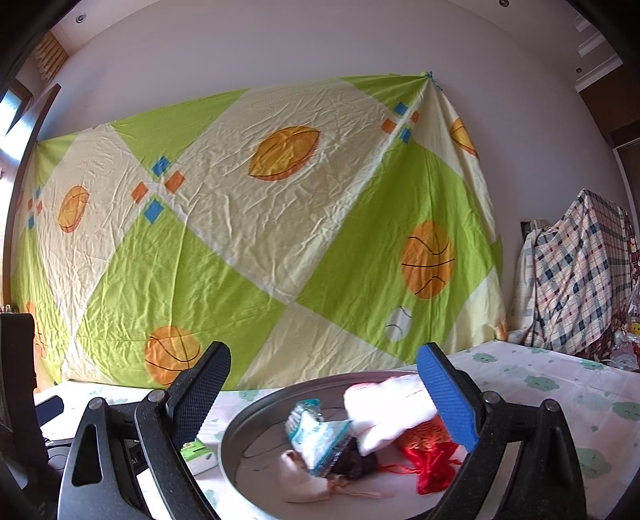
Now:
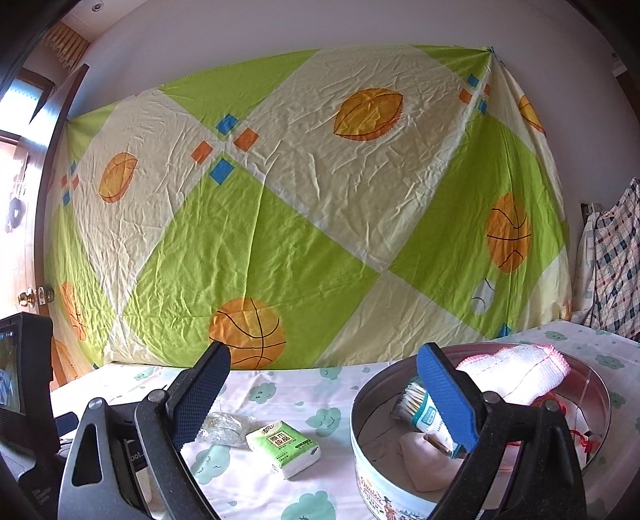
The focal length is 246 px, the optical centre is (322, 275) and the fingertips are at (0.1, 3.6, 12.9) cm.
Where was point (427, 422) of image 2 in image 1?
[298, 441]
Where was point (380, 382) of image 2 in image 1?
[267, 405]
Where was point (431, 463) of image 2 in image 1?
[291, 478]
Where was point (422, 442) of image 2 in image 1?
[285, 458]
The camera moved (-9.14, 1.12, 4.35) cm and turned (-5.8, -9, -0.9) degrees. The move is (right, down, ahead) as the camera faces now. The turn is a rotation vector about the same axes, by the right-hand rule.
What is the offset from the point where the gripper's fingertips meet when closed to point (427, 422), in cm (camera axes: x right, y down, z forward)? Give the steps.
In image 1: (298, 441)
Lens distortion: too large to triangulate
Depth by eye ≈ 18.7 cm
Right of the camera ≈ 9.9 cm
Down from the camera ≈ 13.9 cm
Offset = (right, down, depth) − fingertips = (9.9, 13.9, 18.7) − (0.1, 3.6, 12.9) = (9.8, 10.3, 5.8) cm
Between the fingers? no
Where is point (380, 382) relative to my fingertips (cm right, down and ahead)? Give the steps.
In image 1: (267, 405)
Lens distortion: too large to triangulate
Depth by eye ≈ 26.0 cm
Right of the camera ≈ 6.6 cm
Down from the camera ≈ 12.4 cm
Offset = (right, down, depth) − fingertips = (6.6, 12.4, 26.0) − (0.1, 3.6, 12.9) = (6.5, 8.8, 13.1) cm
Between the fingers? no
